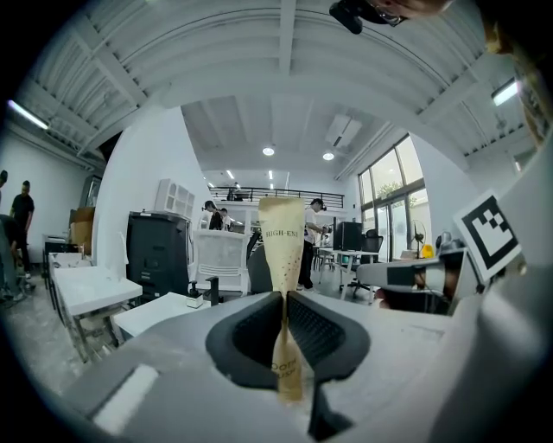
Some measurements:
Query: Relative to the camera, is the surface at [340, 108] farther off than the surface at [352, 193]?
Result: No
Query: Identify the one closer to the camera: the surface at [256, 163] or the surface at [277, 116]. Answer in a sentence.
Result: The nearer one is the surface at [277, 116].
Query: How much distance separates the camera from the surface at [386, 241]? A rough figure will do. Tell me briefly.
Result: Approximately 3.6 m.
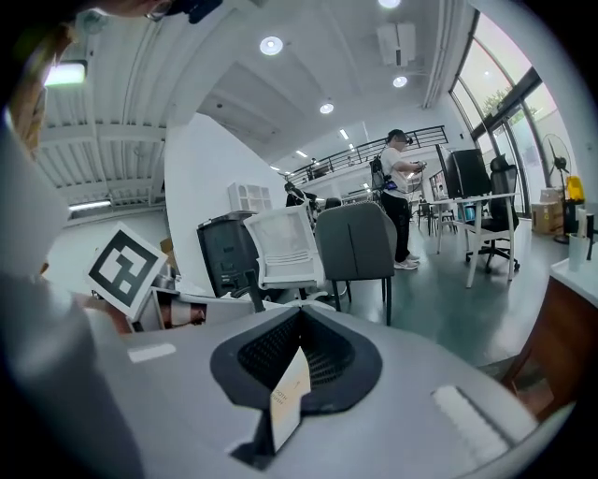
Query: Relative to the camera, is the surface at [223, 239] farther off than the surface at [304, 160]?
Result: No
Query: Identify the one closer to the camera: the surface at [314, 175] or the surface at [201, 161]. Answer in a sentence.
Result: The nearer one is the surface at [201, 161].
Query: How much distance separates the camera from the surface at [296, 138]? A rough figure will do. Tell me briefly.
Result: Approximately 5.3 m.
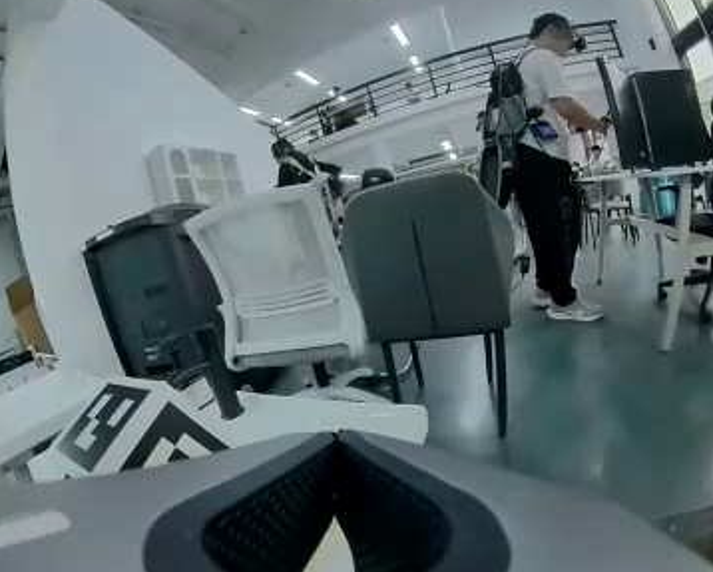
Query: Relative to the camera, is the surface at [92, 323] farther off than the surface at [558, 321]?
Result: No
Query: Identify the one closer to the camera: the surface at [520, 36] or the surface at [345, 299]. Answer in a sentence.
Result: The nearer one is the surface at [345, 299].
Query: How much distance separates the camera from the surface at [463, 365]? A rough figure will do. Tell me briefly.
Result: Approximately 1.3 m.
